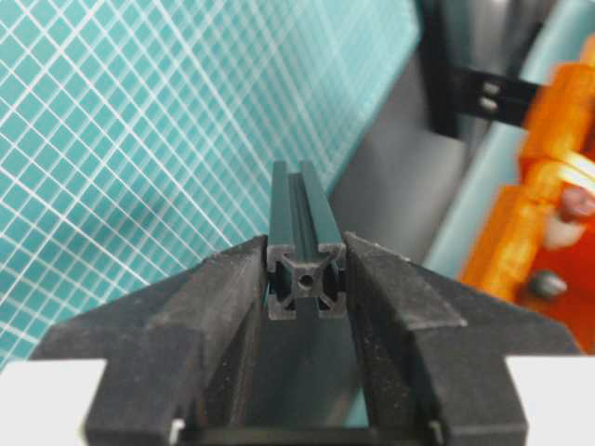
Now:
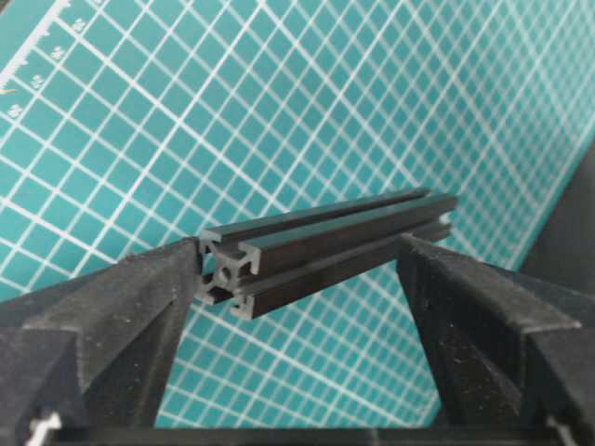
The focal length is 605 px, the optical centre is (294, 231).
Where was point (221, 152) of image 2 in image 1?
[92, 82]
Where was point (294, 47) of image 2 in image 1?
[156, 3]
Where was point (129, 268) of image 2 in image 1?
on the gripper
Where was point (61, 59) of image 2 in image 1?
out of view
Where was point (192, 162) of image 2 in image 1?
[69, 87]
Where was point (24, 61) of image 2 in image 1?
out of view
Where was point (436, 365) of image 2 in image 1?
on the gripper
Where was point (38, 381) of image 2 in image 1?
on the gripper
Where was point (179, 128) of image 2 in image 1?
[61, 56]
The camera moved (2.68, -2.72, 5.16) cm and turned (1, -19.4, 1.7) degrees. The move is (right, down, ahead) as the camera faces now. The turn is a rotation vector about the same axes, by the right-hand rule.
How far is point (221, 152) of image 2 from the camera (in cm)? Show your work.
Match in image 1: (92, 82)
Lens distortion: small
Corrected for the turn = (92, 82) rotated by (-1, 19.4, -1.7) degrees = (300, 103)
Parallax in x = 300 - 221 = 79 px
Pixels from centre = 300 - 294 = 6 px
Depth = (focal length * move right - pixels from centre * move ahead) / parallax = (605 * 2.68 - 6 * 5.16) / 79 = (1621.4 - 30.96) / 79 = 1590.44 / 79 = 20.1 cm
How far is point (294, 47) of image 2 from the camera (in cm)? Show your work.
Match in image 1: (156, 3)
Lens distortion: small
Corrected for the turn = (156, 3) rotated by (-1, 19.4, -1.7) degrees = (357, 21)
Parallax in x = 357 - 294 = 63 px
Pixels from centre = 357 - 294 = 63 px
Depth = (focal length * move right - pixels from centre * move ahead) / parallax = (605 * 2.68 - 63 * 5.16) / 63 = (1621.4 - 325.08) / 63 = 1296.32 / 63 = 20.6 cm
